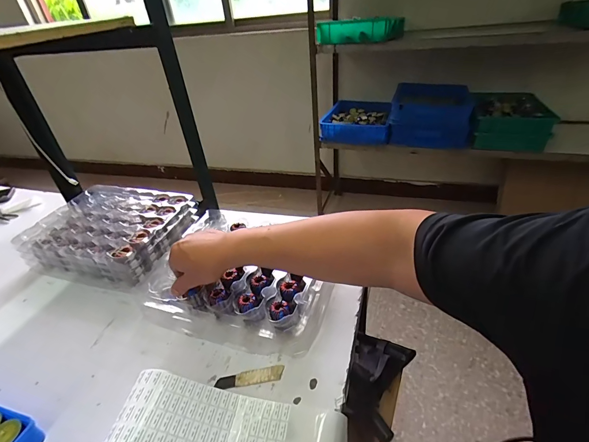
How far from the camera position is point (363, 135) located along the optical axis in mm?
1528

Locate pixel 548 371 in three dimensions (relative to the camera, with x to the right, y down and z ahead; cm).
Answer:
(19.6, 11.7, 24.9)

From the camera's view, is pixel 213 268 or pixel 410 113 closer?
pixel 213 268

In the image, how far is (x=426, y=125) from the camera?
4.672ft

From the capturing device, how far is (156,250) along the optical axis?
0.669 meters

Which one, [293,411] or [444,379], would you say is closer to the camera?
[293,411]

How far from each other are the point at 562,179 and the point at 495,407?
0.978 meters

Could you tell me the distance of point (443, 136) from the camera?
4.707 feet

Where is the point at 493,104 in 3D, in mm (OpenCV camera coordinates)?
(886, -519, 1432)

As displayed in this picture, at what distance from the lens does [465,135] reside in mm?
1421

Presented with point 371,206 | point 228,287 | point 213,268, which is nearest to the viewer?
point 213,268

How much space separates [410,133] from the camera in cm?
145.3

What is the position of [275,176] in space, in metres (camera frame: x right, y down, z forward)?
(-0.143, -0.327, 2.377)

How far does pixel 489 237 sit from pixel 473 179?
74.92 inches

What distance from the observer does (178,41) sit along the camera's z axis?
2138 millimetres

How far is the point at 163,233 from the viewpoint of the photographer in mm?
678

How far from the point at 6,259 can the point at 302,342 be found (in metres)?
0.738

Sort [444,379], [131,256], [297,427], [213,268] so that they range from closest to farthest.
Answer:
[297,427]
[213,268]
[131,256]
[444,379]

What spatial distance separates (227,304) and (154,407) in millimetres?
165

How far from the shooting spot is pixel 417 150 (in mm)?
1506

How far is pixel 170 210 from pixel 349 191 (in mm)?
1721

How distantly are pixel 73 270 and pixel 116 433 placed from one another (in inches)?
16.29

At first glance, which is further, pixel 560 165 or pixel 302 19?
pixel 302 19
